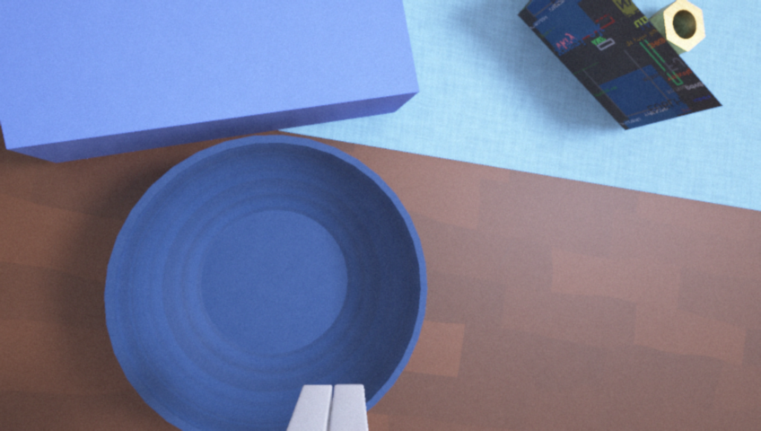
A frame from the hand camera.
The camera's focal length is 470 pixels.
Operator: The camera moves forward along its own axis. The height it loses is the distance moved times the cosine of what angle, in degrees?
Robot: 14
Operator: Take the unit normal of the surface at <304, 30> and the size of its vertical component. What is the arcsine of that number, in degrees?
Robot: 90
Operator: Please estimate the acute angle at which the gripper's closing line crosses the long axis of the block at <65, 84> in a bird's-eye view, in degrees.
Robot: 11
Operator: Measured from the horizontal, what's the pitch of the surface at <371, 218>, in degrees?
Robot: 51
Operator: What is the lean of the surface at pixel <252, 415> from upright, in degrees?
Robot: 31
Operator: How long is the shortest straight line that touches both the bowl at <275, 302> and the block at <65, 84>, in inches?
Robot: 0.3
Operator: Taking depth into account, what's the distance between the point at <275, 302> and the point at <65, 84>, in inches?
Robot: 4.6
